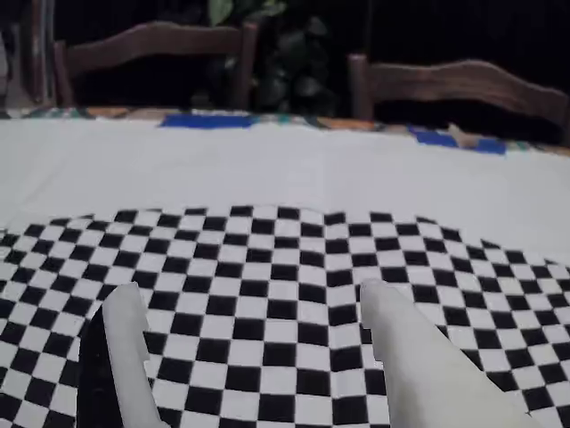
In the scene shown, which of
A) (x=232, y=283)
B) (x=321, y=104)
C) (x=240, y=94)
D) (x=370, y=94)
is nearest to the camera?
(x=232, y=283)

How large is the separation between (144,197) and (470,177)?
34.6cm

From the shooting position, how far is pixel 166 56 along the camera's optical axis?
79.4 centimetres

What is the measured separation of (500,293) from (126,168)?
378mm

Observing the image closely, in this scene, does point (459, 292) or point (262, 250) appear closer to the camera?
point (459, 292)

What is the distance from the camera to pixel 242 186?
1.508ft

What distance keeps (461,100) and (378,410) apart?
21.69 inches

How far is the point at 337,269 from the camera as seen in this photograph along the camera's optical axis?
1.198 ft

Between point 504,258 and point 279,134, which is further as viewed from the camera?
point 279,134

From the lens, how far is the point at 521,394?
0.854ft

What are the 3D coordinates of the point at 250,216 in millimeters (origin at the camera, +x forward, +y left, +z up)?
(417, 59, -5)

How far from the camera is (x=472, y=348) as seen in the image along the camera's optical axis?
0.30 meters

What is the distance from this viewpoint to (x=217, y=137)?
559 millimetres

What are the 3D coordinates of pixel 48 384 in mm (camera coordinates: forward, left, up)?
(229, 162, -104)

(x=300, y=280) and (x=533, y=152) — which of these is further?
(x=533, y=152)

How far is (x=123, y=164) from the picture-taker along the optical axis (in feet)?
1.59

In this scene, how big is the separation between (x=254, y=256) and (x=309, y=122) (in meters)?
0.30

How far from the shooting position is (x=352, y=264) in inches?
14.48

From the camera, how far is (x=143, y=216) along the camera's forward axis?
0.40 metres

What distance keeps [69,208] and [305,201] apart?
0.22m

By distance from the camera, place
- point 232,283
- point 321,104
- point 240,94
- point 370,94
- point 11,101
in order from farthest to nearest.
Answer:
point 11,101
point 321,104
point 240,94
point 370,94
point 232,283

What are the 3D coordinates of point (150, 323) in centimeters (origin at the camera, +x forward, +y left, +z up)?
(29.3, 11.0, -7.3)

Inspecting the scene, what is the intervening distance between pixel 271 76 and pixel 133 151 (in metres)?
0.56
